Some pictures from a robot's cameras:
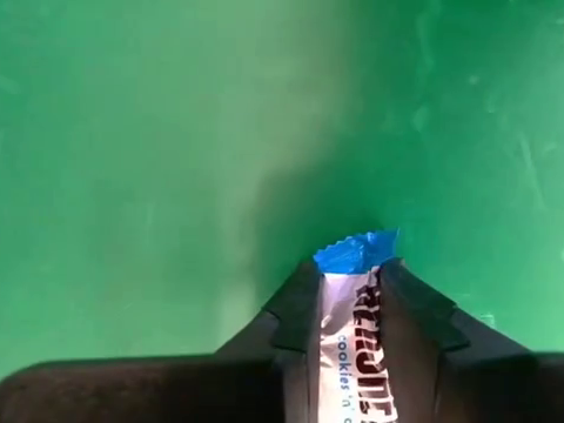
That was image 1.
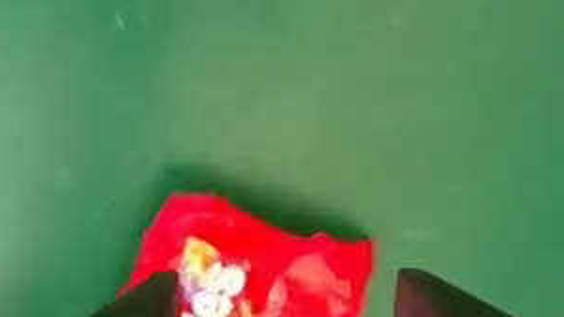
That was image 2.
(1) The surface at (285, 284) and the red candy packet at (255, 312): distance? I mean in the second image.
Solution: 0.5 inches
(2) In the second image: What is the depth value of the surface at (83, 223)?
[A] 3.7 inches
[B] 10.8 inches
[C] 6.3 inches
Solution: [C]
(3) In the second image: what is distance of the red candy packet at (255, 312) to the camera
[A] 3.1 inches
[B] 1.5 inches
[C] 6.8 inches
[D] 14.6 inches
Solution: [C]
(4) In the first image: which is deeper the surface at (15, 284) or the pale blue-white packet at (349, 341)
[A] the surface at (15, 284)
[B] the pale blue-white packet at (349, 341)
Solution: [A]
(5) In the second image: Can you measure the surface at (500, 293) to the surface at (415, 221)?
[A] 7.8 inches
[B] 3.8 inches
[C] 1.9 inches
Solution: [C]
